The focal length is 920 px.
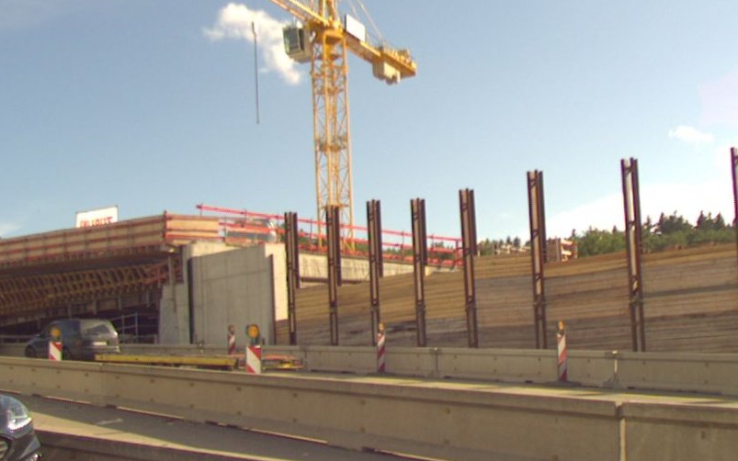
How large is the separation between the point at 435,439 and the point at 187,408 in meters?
5.91

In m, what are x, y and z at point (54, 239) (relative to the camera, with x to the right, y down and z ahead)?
(-15.31, 0.45, 44.73)

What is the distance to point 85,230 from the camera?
4313 cm

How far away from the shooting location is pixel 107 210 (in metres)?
41.9

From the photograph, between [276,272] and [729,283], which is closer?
[729,283]

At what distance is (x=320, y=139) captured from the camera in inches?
2853

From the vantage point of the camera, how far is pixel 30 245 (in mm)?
46071

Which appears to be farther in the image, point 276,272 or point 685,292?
point 276,272

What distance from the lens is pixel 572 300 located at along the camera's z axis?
26831 mm

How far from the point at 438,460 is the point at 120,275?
3682cm

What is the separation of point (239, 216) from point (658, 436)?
35.8 m

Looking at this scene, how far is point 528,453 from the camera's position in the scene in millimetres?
8664

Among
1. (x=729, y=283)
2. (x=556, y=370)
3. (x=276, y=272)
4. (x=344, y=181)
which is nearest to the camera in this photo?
(x=556, y=370)

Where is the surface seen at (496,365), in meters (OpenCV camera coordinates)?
(3.26, 3.34, 23.19)

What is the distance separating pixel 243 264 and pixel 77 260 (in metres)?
10.4

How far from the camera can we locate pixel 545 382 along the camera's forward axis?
2181 cm

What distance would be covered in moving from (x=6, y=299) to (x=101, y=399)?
37.6 metres

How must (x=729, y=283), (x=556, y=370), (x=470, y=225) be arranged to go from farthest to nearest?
(x=470, y=225) → (x=729, y=283) → (x=556, y=370)

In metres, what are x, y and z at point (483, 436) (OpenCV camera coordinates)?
(1.17, 2.03, 9.17)

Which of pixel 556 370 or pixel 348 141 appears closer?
pixel 556 370

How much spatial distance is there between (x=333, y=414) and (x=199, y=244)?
99.4 ft

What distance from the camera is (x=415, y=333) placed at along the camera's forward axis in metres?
30.3

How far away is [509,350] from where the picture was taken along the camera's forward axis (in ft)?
92.1
